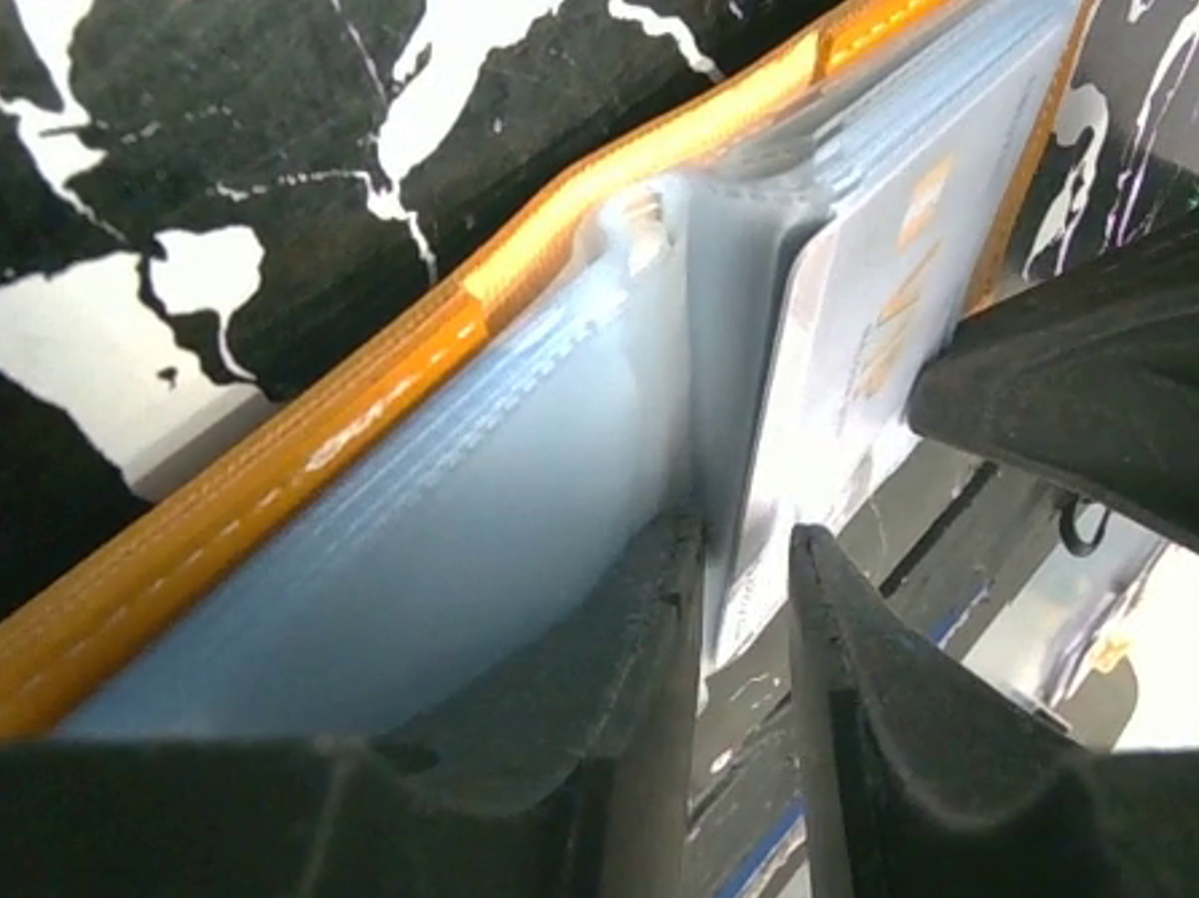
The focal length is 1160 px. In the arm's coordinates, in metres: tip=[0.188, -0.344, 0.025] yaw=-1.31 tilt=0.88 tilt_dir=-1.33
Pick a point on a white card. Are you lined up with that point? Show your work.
White card: at (832, 347)
Spot straight below the gripper: (735, 535)
Gap right in the picture ~ 0.012 m
Gap up in the picture ~ 0.029 m
Picture right, in the arm's axes = (cos(yaw), sin(yaw)) = (cos(-1.31), sin(-1.31)) = (0.258, -0.966)
Picture up, in the arm's axes = (-sin(yaw), cos(yaw)) = (0.966, 0.258)
Move = gap right * picture right + gap up * picture up = 0.012 * (0.258, -0.966) + 0.029 * (0.966, 0.258) = (0.031, -0.004) m
Target = tip + move = (0.188, -0.344) + (0.031, -0.004) = (0.219, -0.348) m
Distance to move = sqrt(0.031**2 + (-0.004)**2) = 0.031 m
Lined up (within 0.02 m)? 0.031 >= 0.02, so no
